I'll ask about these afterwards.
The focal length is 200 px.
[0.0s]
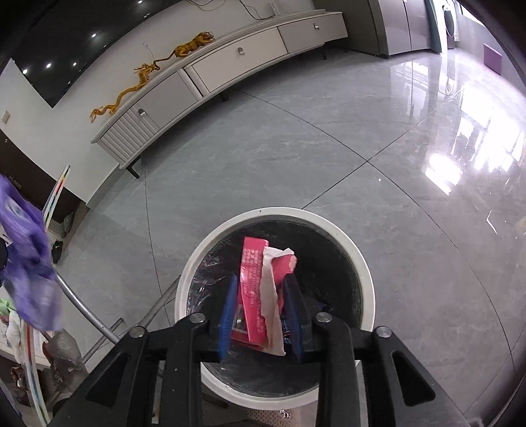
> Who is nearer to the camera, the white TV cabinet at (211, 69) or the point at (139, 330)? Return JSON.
{"value": "point at (139, 330)"}
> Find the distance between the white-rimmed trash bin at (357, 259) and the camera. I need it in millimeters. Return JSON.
{"value_mm": 197}
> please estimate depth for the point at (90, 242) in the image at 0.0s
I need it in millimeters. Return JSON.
{"value_mm": 1058}
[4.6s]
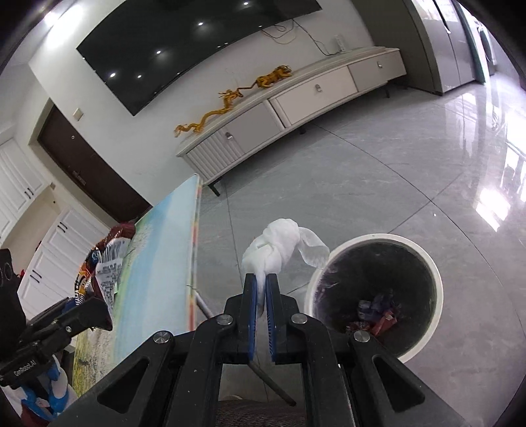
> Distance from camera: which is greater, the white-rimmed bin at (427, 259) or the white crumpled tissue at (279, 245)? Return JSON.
{"value": "white-rimmed bin"}
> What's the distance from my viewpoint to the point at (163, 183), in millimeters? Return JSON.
{"value_mm": 1510}
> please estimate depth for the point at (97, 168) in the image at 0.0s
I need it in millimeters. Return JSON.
{"value_mm": 1104}
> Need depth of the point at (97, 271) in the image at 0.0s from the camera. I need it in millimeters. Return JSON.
{"value_mm": 866}
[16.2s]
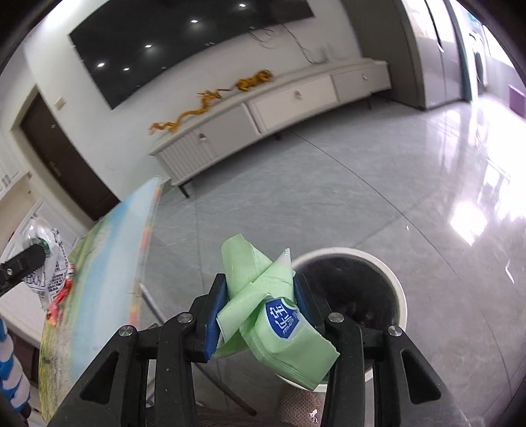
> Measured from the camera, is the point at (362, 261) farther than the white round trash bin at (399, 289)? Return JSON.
{"value": true}
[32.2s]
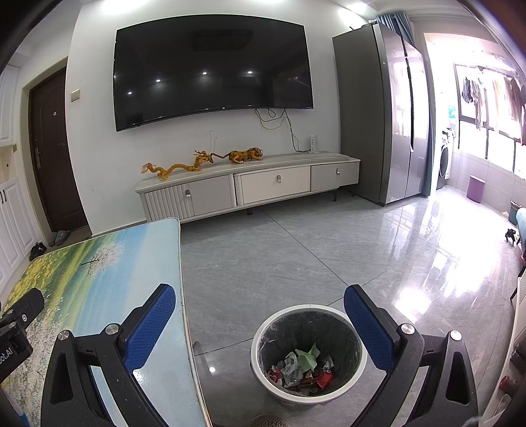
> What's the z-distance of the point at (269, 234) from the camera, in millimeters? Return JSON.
{"value_mm": 1311}
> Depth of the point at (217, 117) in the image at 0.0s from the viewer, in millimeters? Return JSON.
{"value_mm": 1020}
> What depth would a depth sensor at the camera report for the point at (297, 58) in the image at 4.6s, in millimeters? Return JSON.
{"value_mm": 1050}
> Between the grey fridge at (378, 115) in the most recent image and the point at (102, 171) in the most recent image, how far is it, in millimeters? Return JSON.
{"value_mm": 2244}
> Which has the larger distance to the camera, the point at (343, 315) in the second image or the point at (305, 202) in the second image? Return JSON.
{"value": "point at (305, 202) in the second image"}
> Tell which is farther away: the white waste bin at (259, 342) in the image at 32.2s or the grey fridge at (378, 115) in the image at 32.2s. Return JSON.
{"value": "grey fridge"}
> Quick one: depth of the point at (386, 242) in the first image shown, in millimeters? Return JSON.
{"value_mm": 434}
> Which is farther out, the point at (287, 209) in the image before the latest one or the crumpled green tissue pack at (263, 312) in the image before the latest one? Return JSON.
{"value": "point at (287, 209) in the image before the latest one"}
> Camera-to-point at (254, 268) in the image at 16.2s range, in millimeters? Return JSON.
{"value_mm": 114}
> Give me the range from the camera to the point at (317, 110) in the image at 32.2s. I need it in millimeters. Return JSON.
{"value_mm": 1598}
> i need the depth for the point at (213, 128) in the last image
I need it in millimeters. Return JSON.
{"value_mm": 1353}
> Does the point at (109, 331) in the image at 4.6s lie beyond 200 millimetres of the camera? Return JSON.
{"value": true}
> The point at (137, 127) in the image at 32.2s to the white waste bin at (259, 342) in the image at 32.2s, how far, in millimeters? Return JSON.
{"value_mm": 1496}
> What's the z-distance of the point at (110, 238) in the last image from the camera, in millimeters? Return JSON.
{"value_mm": 416}
